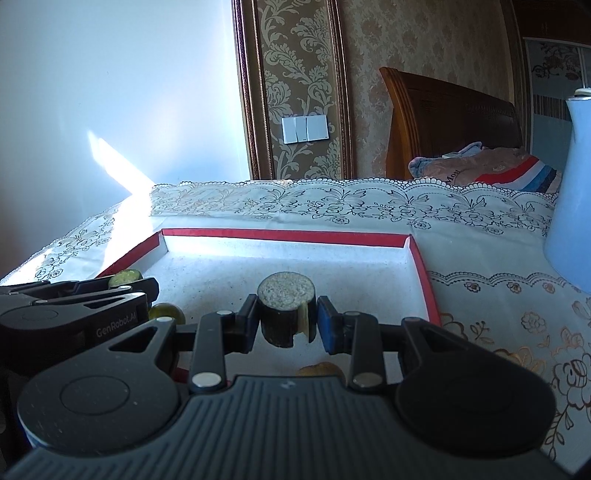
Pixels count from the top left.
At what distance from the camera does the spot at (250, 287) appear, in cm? About 27.2 cm.
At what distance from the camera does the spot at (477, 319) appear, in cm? About 18.9 cm.
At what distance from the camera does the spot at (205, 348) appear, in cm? About 7.1 cm.
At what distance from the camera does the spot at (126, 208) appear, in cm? About 58.2 cm.
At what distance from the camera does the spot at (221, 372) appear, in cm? About 6.0 cm.
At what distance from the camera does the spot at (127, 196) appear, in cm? About 79.9 cm.
